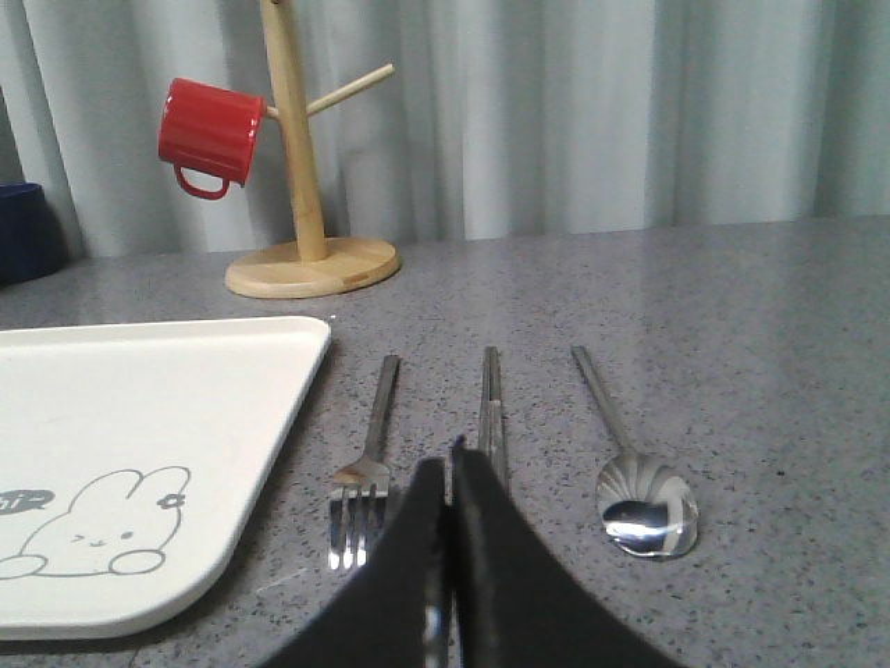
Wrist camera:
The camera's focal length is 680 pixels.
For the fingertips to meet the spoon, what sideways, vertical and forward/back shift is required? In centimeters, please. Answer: right: 7.5, then down: 8.8, then forward: 12.2
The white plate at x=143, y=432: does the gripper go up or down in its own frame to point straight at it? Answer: down
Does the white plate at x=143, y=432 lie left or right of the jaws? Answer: left
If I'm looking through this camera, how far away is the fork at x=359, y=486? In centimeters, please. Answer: 27.2
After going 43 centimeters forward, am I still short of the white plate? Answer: no
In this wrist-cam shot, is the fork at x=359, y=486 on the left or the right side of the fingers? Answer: left
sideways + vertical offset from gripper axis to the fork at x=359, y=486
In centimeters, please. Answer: left: 3.6, then down: 8.7
